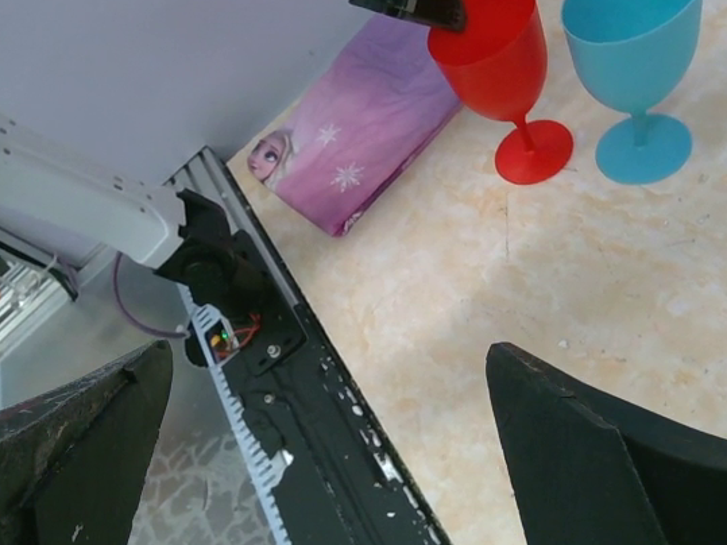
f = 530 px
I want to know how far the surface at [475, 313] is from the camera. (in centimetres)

Approx. 47.6 cm.

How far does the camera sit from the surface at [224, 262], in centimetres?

Approx. 51.3 cm.

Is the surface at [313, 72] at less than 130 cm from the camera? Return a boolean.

True

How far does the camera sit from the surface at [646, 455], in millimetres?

Approx. 75 mm.

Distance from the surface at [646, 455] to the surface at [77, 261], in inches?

Approx. 34.8 in.

